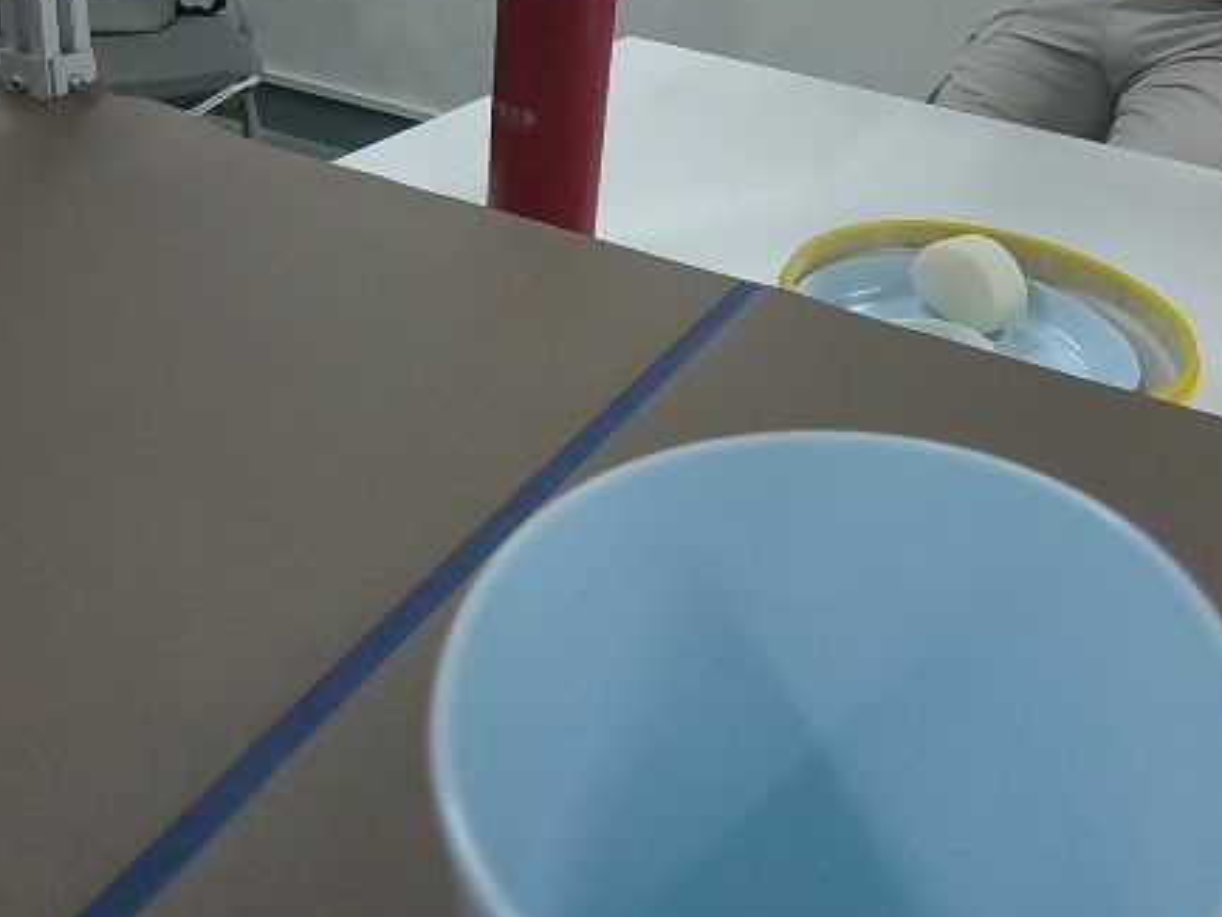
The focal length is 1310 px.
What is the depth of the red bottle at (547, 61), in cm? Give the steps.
Real size ≈ 6.0 cm
Opposite edges: (494, 58), (606, 65)
Size in the image = √((606 - 494)² + (65 - 58)²) = 112 px
Depth = focal length · real size / size in the image = 1310 · 6.0 / 112 = 70.2 cm
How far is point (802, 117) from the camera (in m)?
1.157
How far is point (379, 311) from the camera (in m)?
0.518
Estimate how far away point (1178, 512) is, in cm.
45.5
